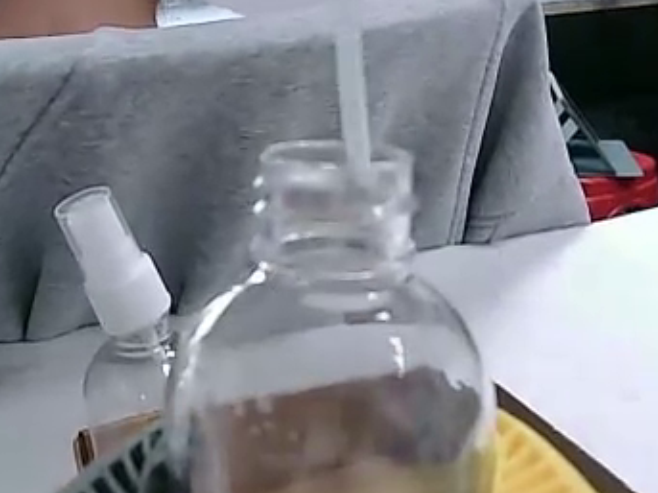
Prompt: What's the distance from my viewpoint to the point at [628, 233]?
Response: Roughly 601 millimetres from the viewpoint.

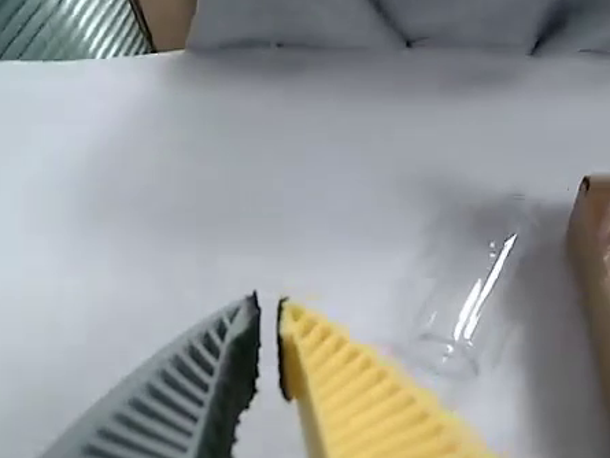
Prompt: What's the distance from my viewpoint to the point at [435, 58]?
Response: Roughly 473 millimetres from the viewpoint.

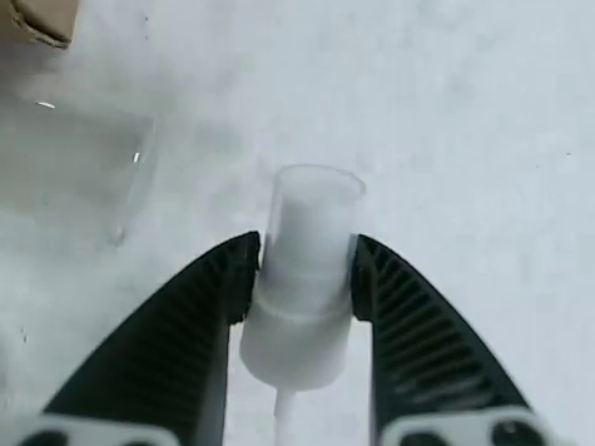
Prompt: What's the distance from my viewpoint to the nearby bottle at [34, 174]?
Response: Roughly 191 millimetres from the viewpoint.

